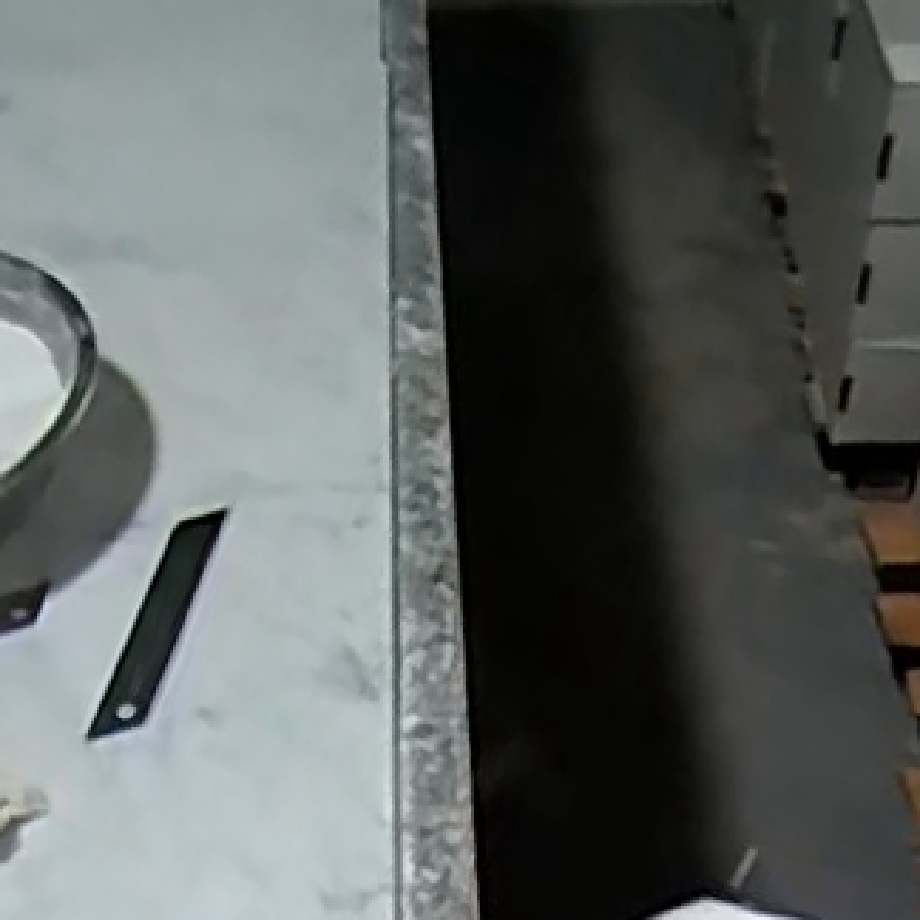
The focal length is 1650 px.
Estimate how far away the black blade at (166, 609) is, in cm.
53.8
